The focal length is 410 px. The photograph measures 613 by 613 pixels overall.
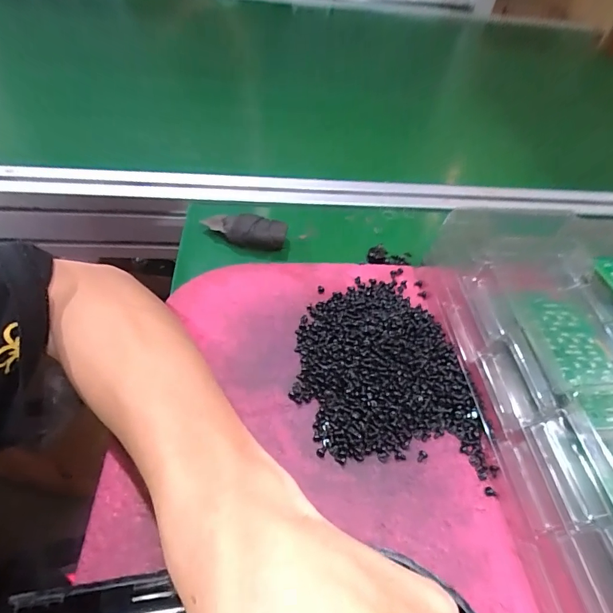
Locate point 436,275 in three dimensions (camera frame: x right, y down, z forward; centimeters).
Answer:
(10.5, -2.5, 33.2)

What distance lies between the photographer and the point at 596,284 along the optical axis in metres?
0.286

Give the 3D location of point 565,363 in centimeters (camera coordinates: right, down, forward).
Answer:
(15.9, 3.5, 25.2)

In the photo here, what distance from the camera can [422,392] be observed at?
266 mm

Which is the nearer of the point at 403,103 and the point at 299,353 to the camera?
the point at 299,353

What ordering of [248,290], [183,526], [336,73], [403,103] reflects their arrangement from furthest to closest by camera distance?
[403,103] → [336,73] → [248,290] → [183,526]

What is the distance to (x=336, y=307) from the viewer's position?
0.301 metres

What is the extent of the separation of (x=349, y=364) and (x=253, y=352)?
0.065m

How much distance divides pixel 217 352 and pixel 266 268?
8.3 cm

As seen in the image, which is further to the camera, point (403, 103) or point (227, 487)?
point (403, 103)

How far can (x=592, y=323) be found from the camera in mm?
276

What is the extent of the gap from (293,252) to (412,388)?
16.2cm

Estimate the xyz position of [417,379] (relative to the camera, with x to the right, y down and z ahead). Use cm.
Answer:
(7.3, 4.8, 27.0)

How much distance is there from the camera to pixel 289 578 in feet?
0.412

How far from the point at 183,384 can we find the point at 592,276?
0.923ft

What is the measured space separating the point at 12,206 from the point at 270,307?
0.293 meters

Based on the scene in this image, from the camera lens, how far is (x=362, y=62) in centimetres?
66.2

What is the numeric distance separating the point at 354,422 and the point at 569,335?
153mm

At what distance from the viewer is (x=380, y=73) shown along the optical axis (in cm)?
74.5

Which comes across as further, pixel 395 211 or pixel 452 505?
pixel 395 211

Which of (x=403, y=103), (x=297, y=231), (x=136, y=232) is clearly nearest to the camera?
(x=297, y=231)

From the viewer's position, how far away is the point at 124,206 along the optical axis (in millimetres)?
398

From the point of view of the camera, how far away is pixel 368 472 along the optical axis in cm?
23.6
